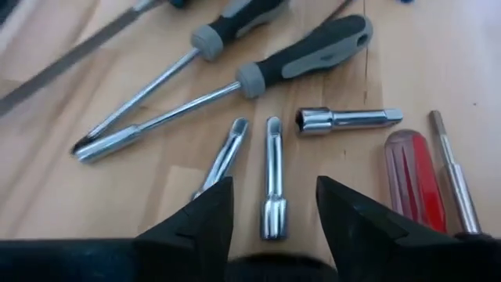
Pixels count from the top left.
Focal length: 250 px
gripper has to go left to reach the black-handled screwdriver seen at <337, 40>? True or false? false
After a 1 inch push forward along its pointing axis, is the end effector still shy of the black-handled screwdriver seen at <337, 40>? True or false? true
Current distance from fingertips to the small silvery socket seen at <274, 210>? approx. 0.9 inches
